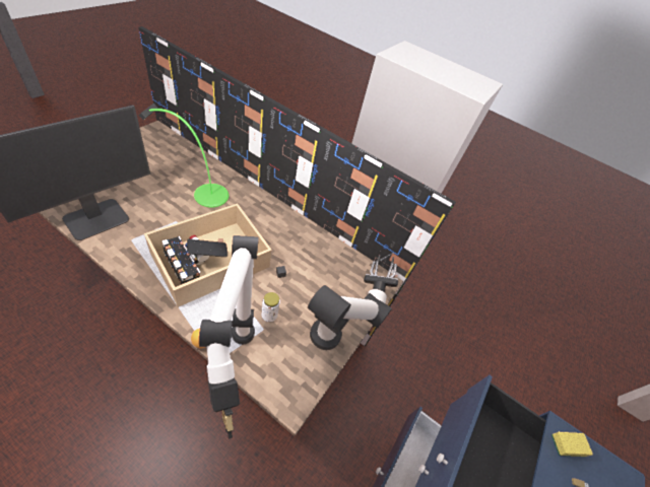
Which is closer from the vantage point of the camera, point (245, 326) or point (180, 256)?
point (245, 326)

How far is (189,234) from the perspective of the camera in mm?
1535

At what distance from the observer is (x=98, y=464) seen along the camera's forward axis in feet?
5.118

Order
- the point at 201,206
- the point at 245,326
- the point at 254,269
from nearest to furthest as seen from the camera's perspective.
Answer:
the point at 245,326 → the point at 254,269 → the point at 201,206

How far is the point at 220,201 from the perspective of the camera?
172.2 centimetres

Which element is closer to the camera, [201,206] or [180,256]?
[180,256]

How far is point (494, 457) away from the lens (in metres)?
1.223

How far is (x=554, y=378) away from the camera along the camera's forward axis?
2241mm

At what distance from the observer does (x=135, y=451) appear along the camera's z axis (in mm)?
1612

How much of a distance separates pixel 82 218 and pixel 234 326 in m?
0.886

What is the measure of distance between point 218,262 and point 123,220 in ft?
1.539

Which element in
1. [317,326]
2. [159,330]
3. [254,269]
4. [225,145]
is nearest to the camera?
[317,326]

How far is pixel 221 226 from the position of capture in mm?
1624

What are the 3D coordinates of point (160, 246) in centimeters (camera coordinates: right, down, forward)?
(-68.5, 1.1, 148.1)

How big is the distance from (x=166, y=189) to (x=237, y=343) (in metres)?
0.893

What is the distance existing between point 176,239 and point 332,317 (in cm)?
78.5

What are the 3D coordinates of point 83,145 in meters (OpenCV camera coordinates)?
(-0.885, -0.360, 1.302)

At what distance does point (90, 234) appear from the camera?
1.477 m

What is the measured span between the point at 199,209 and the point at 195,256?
1.101 ft

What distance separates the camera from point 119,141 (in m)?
1.385

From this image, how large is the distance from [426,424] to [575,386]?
1226mm

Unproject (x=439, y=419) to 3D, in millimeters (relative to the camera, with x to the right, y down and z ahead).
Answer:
(628, 969, 1950)

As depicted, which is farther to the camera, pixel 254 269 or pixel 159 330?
pixel 159 330
